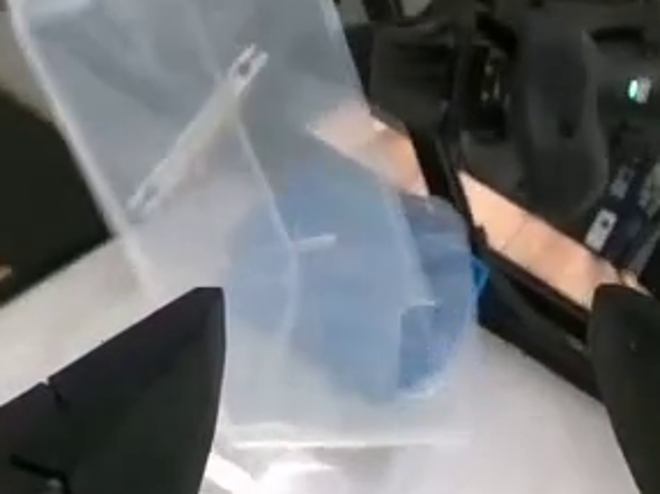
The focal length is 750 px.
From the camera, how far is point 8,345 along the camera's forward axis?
42.7 cm

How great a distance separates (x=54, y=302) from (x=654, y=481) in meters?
0.421

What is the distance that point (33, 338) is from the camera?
0.435m

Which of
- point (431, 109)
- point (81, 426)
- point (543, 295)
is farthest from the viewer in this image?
point (543, 295)

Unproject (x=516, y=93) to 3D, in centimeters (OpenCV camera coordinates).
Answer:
(5.7, -4.8, 22.6)

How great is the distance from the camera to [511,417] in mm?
514

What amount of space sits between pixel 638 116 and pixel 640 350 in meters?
0.212

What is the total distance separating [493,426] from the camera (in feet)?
1.650

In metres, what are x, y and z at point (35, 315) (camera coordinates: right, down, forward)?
(-0.172, 0.040, 0.447)

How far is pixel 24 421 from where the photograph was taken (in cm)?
6.8

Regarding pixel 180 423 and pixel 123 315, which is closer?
pixel 180 423

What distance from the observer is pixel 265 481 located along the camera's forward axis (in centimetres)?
41.7

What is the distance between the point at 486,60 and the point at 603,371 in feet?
0.598

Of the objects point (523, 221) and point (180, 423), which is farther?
point (523, 221)

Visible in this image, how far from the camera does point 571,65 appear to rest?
218 millimetres

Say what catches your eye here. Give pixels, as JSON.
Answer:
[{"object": "blue basket", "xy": [339, 286]}, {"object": "container", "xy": [198, 90]}]

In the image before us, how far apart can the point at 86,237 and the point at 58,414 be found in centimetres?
45.9

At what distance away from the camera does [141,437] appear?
0.076m
